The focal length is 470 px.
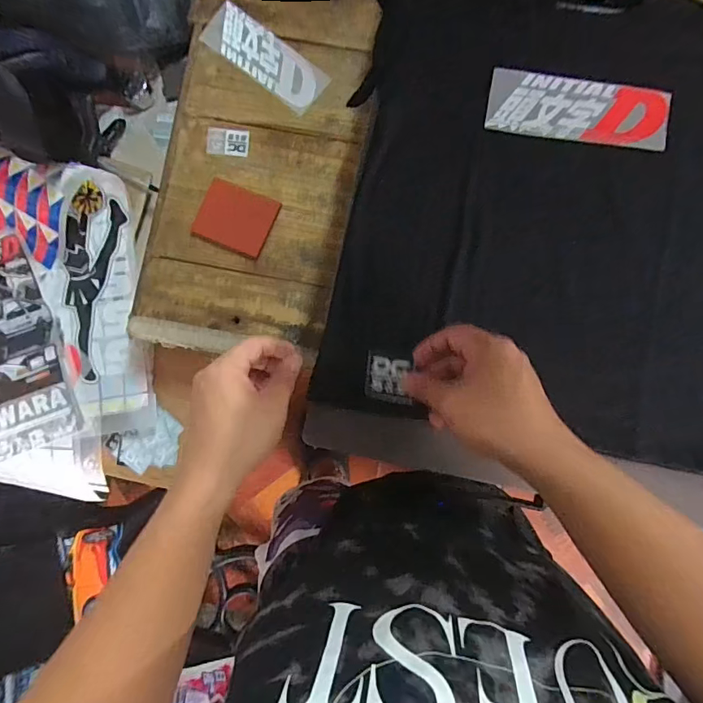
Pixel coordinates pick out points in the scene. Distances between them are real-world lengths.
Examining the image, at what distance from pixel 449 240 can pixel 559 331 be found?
13.1 centimetres

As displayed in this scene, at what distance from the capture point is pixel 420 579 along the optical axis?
318mm

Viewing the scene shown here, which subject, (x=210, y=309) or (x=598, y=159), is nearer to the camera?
(x=598, y=159)

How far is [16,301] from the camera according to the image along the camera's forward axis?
64.8cm

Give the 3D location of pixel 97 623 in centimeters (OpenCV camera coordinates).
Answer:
(-15.3, 16.4, 28.2)

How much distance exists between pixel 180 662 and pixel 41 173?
1.910 ft

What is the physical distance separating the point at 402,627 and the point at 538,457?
0.427 ft

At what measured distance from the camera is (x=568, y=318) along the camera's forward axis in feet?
1.40

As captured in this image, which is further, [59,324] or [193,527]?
[59,324]

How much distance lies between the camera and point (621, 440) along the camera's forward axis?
1.365 feet

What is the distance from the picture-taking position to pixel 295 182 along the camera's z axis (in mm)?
578

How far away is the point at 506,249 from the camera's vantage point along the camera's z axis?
432mm

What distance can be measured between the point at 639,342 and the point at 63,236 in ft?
2.28

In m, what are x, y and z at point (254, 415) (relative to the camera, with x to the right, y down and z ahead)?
(-0.072, 0.047, 0.346)

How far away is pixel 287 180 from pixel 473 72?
0.24m

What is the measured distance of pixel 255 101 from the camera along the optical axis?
58.2cm

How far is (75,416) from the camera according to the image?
0.64 metres

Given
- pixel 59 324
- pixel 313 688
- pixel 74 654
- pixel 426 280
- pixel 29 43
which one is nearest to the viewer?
pixel 313 688

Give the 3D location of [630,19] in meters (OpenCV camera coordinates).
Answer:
(0.285, -0.339, 0.473)

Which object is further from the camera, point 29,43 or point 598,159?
point 29,43

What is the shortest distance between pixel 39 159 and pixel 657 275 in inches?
26.27

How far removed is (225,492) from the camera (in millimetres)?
329

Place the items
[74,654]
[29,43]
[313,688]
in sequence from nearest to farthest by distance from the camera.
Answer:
[313,688] → [74,654] → [29,43]
